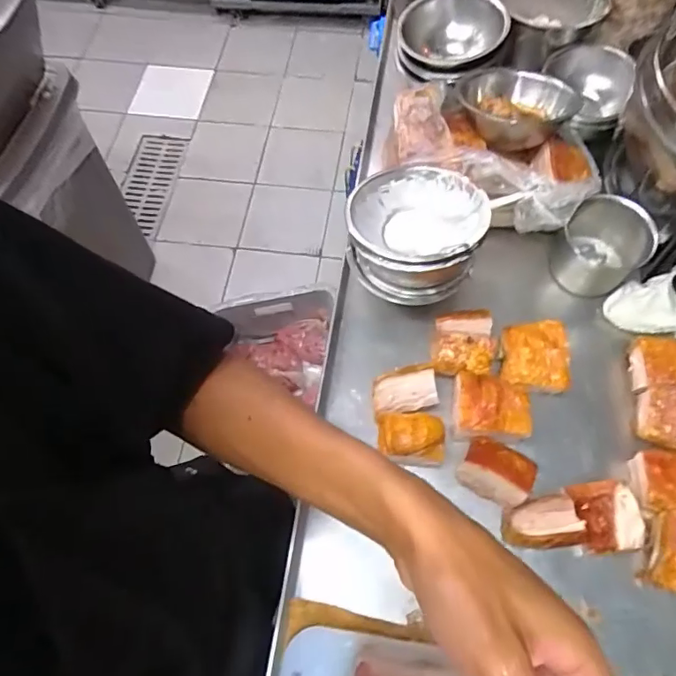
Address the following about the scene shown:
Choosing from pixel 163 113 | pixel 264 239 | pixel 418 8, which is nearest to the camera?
pixel 418 8

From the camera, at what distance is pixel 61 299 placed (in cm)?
23.0

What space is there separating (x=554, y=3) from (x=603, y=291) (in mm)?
588

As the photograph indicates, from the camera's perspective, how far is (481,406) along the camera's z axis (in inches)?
23.62

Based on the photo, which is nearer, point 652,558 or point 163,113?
point 652,558

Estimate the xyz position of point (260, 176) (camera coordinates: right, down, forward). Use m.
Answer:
(-0.299, -0.625, 2.003)

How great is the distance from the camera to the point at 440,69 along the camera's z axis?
82.5 cm

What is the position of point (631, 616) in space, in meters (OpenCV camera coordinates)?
(0.330, 0.313, 0.539)

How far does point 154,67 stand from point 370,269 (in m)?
2.162

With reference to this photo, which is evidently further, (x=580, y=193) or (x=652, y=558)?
(x=580, y=193)

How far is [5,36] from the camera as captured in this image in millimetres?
1183

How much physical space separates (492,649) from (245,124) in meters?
2.242

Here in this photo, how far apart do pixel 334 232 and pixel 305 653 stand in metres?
1.504

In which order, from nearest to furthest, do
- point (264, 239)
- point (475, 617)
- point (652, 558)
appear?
point (475, 617), point (652, 558), point (264, 239)

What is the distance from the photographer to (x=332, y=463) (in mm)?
277

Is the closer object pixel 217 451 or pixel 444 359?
pixel 217 451

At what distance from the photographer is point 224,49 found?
2364 millimetres

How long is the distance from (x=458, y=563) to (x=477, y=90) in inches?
28.63

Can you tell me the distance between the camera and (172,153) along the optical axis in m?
2.078

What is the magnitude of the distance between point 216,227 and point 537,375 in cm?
158.0

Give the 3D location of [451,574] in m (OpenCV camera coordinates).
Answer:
(0.050, 0.105, 0.216)

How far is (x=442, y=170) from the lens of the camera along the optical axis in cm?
67.0

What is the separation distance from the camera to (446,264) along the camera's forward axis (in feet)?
1.907
